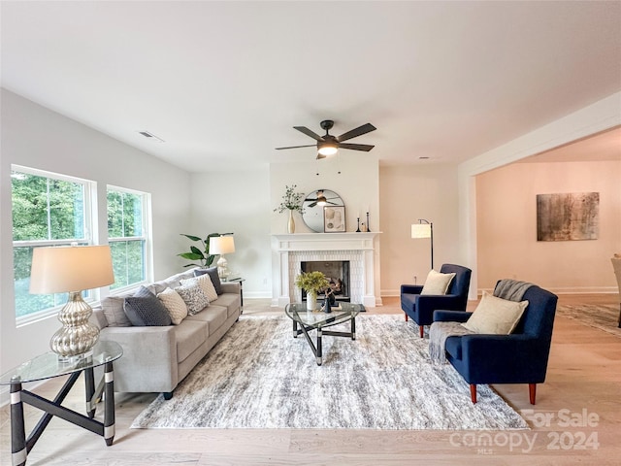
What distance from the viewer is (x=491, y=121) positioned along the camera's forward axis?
10.7 ft

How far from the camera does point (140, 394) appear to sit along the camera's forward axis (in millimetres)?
2359

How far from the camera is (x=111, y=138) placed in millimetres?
3676

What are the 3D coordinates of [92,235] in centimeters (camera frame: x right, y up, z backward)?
(-277, -3, -344)

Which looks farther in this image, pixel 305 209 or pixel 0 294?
pixel 305 209

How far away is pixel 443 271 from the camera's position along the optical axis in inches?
155

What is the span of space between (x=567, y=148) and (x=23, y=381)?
673 cm

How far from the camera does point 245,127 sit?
333 centimetres

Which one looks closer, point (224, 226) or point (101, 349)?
point (101, 349)

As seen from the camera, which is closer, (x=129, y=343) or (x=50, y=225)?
(x=129, y=343)

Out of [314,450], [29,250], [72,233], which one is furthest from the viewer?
[72,233]

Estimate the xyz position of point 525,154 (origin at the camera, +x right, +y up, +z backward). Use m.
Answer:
(2.97, 1.08, -3.74)

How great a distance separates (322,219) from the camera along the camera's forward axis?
505 centimetres

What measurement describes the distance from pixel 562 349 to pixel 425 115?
3098 mm

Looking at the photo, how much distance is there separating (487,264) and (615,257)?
5.83 ft

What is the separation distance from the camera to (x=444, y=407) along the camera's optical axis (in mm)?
2109

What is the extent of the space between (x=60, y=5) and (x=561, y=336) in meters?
5.62

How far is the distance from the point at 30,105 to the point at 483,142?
217 inches

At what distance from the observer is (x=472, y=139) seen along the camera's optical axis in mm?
3924

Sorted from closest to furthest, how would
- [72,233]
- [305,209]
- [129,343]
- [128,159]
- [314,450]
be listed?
[314,450], [129,343], [72,233], [128,159], [305,209]

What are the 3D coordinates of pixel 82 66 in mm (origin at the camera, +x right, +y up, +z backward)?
(-1722, 1260, -2047)

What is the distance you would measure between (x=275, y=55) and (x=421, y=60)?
3.57 feet

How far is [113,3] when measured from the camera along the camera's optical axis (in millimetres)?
1475
